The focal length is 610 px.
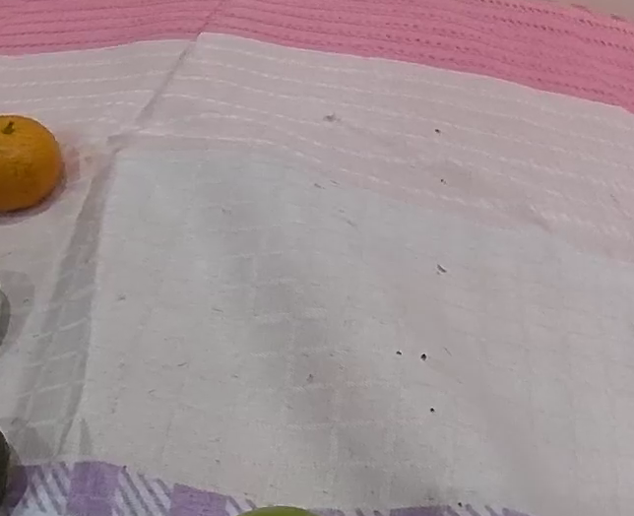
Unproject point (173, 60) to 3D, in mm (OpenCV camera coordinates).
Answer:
(-67, -101, 286)

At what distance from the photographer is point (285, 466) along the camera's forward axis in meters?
0.13

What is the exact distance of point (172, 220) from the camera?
191 mm

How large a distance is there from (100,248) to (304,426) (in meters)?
0.08

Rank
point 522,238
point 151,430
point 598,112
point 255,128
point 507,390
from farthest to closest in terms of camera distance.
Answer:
point 598,112 > point 255,128 > point 522,238 > point 507,390 > point 151,430

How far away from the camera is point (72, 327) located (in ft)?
0.52

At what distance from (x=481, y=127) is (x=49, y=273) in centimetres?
18.5

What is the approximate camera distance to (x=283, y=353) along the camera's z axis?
0.514ft

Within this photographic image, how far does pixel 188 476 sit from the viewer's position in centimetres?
12.8

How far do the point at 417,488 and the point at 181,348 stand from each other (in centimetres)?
7.0

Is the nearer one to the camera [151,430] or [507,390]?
[151,430]

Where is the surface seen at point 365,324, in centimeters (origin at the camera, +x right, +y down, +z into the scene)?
(1.3, 1.8, 16.7)

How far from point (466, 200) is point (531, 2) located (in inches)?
10.41

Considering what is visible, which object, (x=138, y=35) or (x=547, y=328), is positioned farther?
(x=138, y=35)

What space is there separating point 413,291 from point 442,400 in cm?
3.8

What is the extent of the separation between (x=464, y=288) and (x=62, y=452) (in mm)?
123

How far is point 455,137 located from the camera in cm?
24.9

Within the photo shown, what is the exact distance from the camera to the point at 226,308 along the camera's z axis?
16.6cm

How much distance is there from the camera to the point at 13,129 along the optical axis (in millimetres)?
189

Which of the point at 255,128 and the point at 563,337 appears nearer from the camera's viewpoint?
the point at 563,337

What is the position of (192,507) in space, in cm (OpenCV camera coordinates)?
(-2.7, 5.4, 12.2)

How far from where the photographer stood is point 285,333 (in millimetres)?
162

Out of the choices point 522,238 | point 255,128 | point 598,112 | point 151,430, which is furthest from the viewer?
point 598,112
